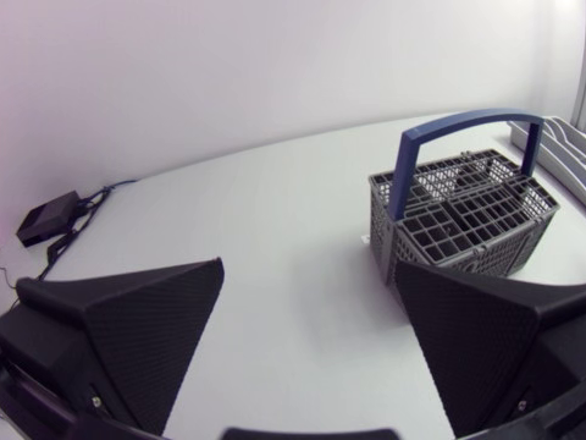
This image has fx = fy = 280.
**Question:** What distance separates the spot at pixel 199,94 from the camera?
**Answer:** about 57cm

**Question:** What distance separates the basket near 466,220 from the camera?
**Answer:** about 25cm

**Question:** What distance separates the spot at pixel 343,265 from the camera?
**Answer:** about 38cm

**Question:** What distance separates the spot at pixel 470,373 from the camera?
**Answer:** about 5cm

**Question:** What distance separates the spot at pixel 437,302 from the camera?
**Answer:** about 7cm

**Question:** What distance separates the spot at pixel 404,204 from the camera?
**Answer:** about 24cm

